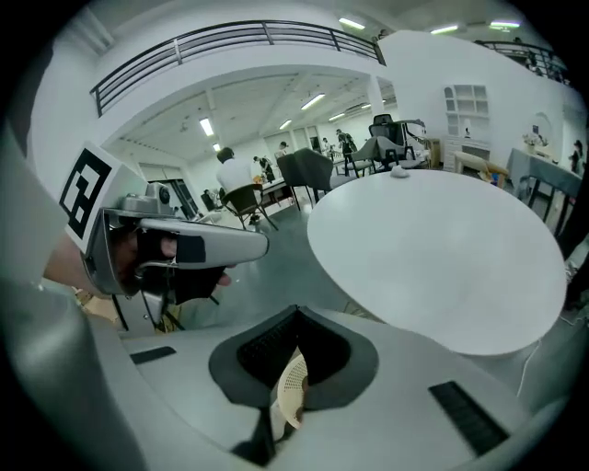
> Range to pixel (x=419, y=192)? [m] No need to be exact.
about 0.24 m
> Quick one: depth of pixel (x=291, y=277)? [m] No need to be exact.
about 1.08 m
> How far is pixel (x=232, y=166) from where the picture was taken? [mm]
about 1436 mm
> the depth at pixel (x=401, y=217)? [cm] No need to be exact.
about 20 cm
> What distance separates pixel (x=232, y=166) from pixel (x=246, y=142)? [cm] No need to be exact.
about 517 cm
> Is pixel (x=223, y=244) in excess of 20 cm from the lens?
no
